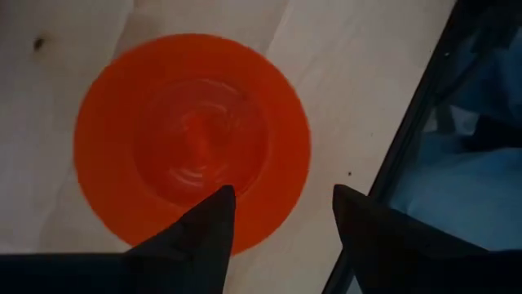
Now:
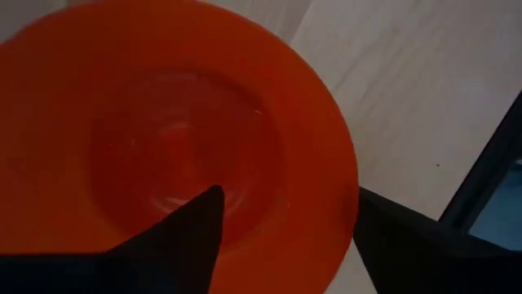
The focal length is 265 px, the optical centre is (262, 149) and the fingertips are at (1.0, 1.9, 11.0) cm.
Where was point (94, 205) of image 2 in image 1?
[140, 172]
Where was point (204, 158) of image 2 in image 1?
[212, 137]
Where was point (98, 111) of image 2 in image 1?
[144, 107]
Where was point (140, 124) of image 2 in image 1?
[170, 115]
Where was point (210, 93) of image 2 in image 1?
[216, 91]
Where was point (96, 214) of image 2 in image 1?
[142, 178]
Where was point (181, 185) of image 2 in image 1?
[198, 155]
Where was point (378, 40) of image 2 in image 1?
[323, 51]
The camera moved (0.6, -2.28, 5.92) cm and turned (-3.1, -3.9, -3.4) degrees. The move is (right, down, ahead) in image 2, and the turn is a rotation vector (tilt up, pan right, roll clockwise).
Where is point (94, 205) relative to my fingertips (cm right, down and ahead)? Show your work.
In image 1: (140, 172)
Lens distortion: small
Without the rotation = (140, 172) rotated by (3.1, 3.9, 3.4) degrees = (161, 151)
Disparity in x = 161 - 94 = 67 px
Pixels from centre = 161 - 262 = -101 px
Depth = (focal length * move right - pixels from centre * move ahead) / disparity = (265 * 0.6 - (-101) * 5.92) / 67 = (159 - (-597.92)) / 67 = 756.92 / 67 = 11.3 cm
Right of the camera = (x - centre x) * depth / focal length = (94 - 262) * 11.3 / 265 = -7.2 cm
Down from the camera = (y - centre y) * depth / focal length = (205 - 149) * 11.3 / 265 = 2.4 cm
Offset = (right, down, depth) - fingertips = (-7.2, 2.4, 11.3) - (1.0, 1.9, 11.0) = (-8.2, 0.5, 0.3) cm
Would closing now pinch that exact spot? no
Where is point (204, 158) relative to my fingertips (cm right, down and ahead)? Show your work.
In image 1: (212, 137)
Lens distortion: small
Without the rotation = (212, 137) rotated by (3.1, 3.9, 3.4) degrees = (232, 120)
Disparity in y = 120 - 158 = -38 px
Pixels from centre = 120 - 149 = -29 px
Depth = (focal length * move down - pixels from centre * move ahead) / disparity = (265 * (-2.28) - (-29) * 5.92) / (-38) = (-604.2 - (-171.68)) / (-38) = -432.52 / (-38) = 11.4 cm
Right of the camera = (x - centre x) * depth / focal length = (204 - 262) * 11.4 / 265 = -2.5 cm
Down from the camera = (y - centre y) * depth / focal length = (158 - 149) * 11.4 / 265 = 0.4 cm
Offset = (right, down, depth) - fingertips = (-2.5, 0.4, 11.4) - (1.0, 1.9, 11.0) = (-3.5, -1.5, 0.4) cm
Would closing now pinch that exact spot? maybe
